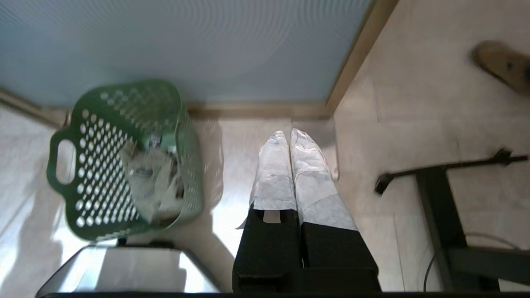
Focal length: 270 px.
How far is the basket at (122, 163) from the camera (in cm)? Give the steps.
Physical span ≈ 42.2 cm
Opposite edges: (107, 86), (137, 232)
Span in pixels = √((137 − 107)² + (232 − 86)²) = 149 px
Depth = focal length × physical span ÷ span in pixels = 270 × 42.2 ÷ 149 = 76.5 cm
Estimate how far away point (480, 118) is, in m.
1.018
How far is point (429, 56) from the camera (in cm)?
107.1
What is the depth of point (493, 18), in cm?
110.1
